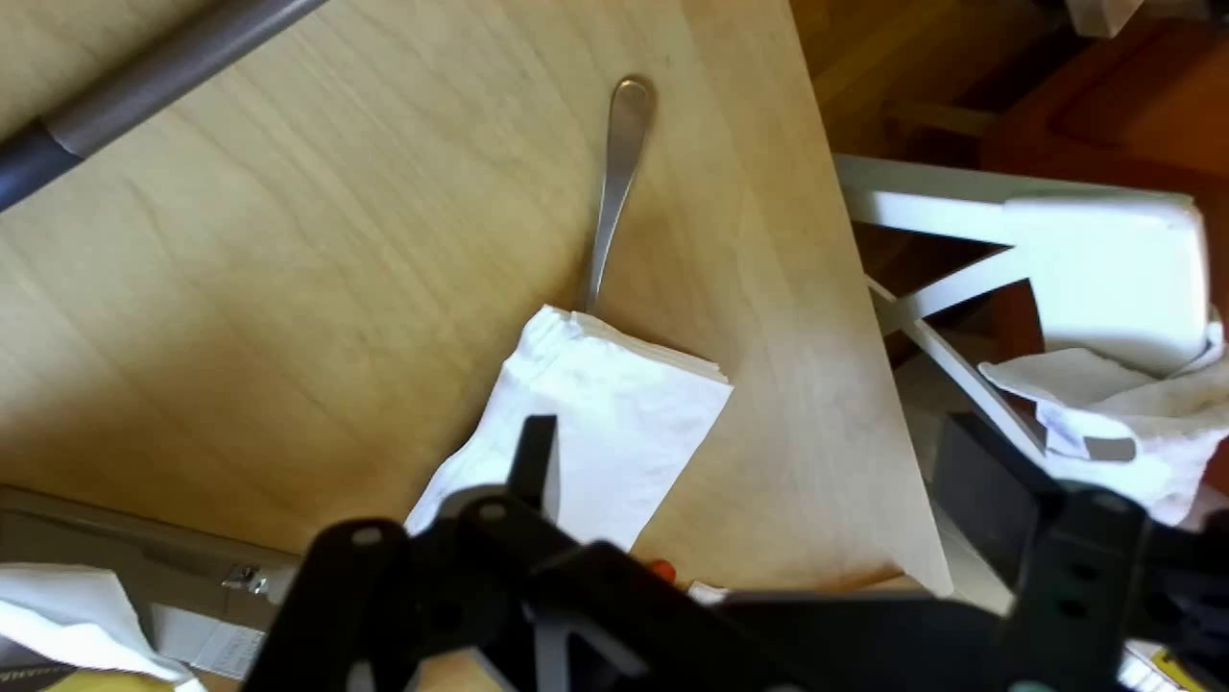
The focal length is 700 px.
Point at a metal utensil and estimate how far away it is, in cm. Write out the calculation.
Location: (620, 182)
Edge pixels: (604, 274), (637, 75)
Size in pixels = √((637 − 604)² + (274 − 75)²) = 202 px
Real size ≈ 10.7 cm
Depth = focal length × real size ÷ size in pixels = 700 × 10.7 ÷ 202 = 37.1 cm
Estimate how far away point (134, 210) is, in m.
0.288
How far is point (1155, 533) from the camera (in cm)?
11.4
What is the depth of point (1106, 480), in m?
0.504
